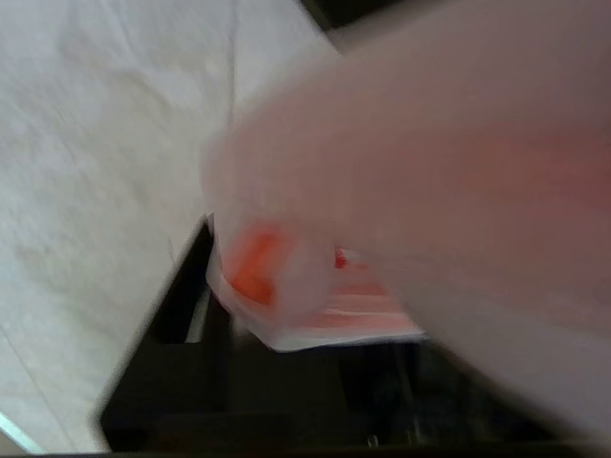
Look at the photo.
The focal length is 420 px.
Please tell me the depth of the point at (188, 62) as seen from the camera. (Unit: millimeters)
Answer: about 322 mm
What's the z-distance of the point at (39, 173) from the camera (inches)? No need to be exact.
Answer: about 15 in
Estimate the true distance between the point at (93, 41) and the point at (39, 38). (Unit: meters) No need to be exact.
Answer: about 0.04 m
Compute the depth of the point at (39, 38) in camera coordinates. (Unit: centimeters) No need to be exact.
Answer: about 31 cm
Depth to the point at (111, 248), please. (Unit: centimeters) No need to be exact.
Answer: about 43 cm
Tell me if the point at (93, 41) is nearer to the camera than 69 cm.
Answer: yes
